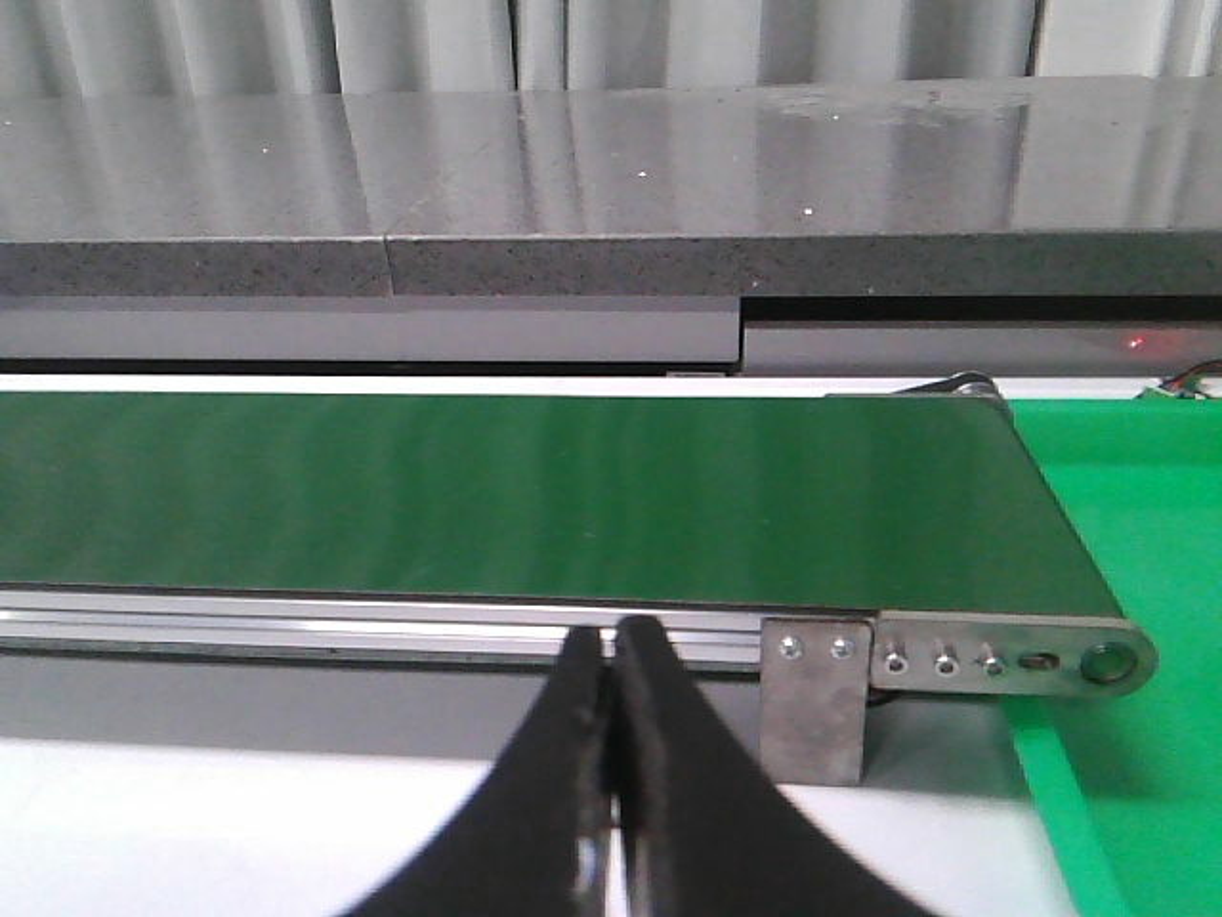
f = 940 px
Query: If I poke the metal bracket on its left side, will it slide toward the centre of the photo?
Result: No
Query: If the image were mistakenly rotated 180 degrees, which side of centre would the metal bracket land on, right or left?
Result: Left
